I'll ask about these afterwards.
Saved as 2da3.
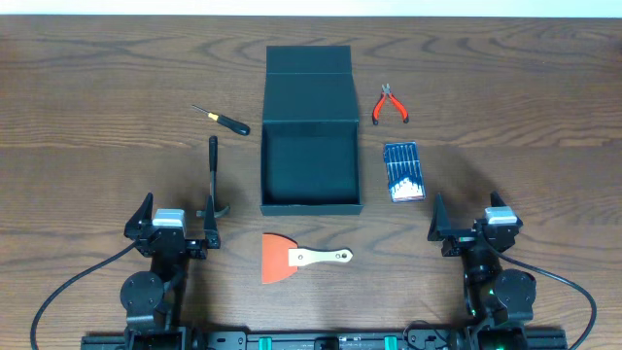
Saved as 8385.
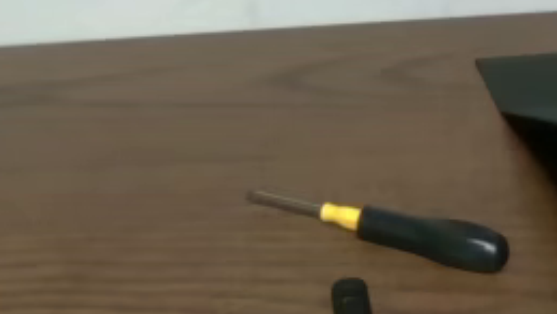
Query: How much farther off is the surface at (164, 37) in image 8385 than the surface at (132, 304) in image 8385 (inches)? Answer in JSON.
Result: {"answer_in": 10.8}
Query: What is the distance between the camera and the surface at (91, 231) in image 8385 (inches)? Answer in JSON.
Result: {"answer_in": 15.8}
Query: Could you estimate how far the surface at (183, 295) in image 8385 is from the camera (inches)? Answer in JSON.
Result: {"answer_in": 13.9}
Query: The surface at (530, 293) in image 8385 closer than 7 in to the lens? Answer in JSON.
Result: {"answer": false}
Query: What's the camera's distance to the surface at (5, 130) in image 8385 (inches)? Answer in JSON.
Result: {"answer_in": 20.1}
